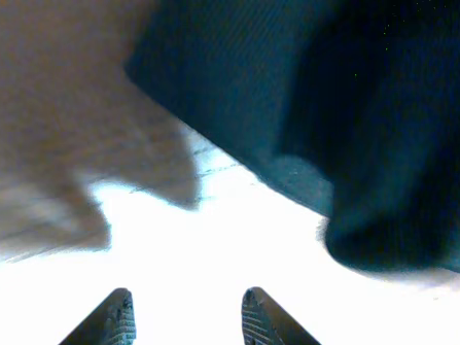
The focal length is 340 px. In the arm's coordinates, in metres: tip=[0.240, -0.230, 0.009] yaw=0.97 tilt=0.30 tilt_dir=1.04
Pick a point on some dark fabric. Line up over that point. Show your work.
Dark fabric: at (349, 92)
Spot straight below the gripper: (166, 256)
Error right in the image: about 0.059 m
Error up in the image: about 0.054 m
Image right, in the arm's axes = (cos(yaw), sin(yaw)) = (cos(0.97), sin(0.97)) = (0.565, 0.825)
Image up, in the arm's axes = (-sin(yaw), cos(yaw)) = (-0.825, 0.565)
Move = error right * image right + error up * image up = 0.059 * (0.565, 0.825) + 0.054 * (-0.825, 0.565) = (-0.011, 0.079) m
Goal = tip + move = (0.240, -0.230) + (-0.011, 0.079) = (0.229, -0.151) m
Distance to move = sqrt((-0.011)^2 + 0.079^2) = 0.080 m
Lined up already (within 0.02 m)? 0.080 >= 0.02, so no
